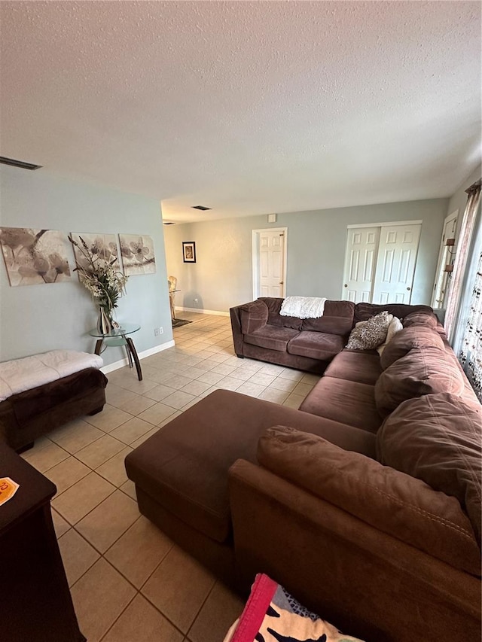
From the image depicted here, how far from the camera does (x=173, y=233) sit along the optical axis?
6.68 m

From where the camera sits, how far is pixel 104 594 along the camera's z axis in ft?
3.80

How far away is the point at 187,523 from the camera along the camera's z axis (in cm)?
118

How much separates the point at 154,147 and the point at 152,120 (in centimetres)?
40

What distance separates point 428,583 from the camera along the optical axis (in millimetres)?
576

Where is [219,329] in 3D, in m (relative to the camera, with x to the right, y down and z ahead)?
(-0.45, 0.17, 5.34)

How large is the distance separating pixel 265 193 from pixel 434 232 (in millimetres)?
2854

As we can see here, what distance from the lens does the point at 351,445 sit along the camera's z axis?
1.32m

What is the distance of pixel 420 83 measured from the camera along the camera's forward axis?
1272 millimetres

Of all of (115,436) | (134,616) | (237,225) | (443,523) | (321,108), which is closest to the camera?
(443,523)

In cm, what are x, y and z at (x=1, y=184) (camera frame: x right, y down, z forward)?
(-214, -122, 229)

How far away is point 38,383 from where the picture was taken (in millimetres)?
2070

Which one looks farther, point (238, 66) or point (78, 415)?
point (78, 415)

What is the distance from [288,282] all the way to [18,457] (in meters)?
5.09

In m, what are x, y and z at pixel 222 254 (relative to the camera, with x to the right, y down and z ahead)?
(-0.44, -1.58, 6.09)

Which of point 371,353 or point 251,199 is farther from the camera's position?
point 251,199

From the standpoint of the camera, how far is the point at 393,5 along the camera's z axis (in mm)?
875

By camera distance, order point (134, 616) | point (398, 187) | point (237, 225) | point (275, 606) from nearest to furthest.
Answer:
point (275, 606) → point (134, 616) → point (398, 187) → point (237, 225)

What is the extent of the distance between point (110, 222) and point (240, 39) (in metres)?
2.71

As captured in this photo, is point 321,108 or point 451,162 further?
point 451,162

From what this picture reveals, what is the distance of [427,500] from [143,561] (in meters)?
1.36

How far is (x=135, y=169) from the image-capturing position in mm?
2418

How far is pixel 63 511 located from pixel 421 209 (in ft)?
18.4
